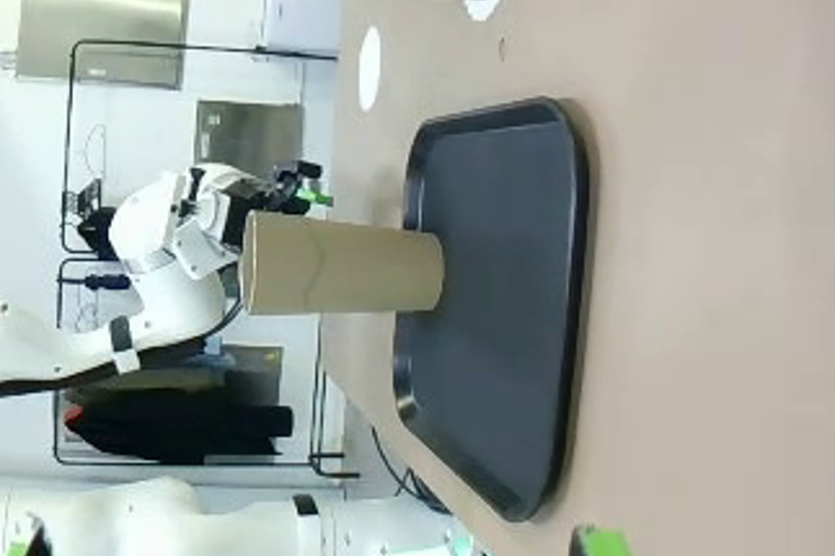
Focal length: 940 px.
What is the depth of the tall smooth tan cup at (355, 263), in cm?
76.5
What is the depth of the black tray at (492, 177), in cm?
64.1
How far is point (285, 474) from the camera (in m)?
4.43
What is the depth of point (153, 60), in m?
4.31
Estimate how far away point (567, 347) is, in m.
0.52
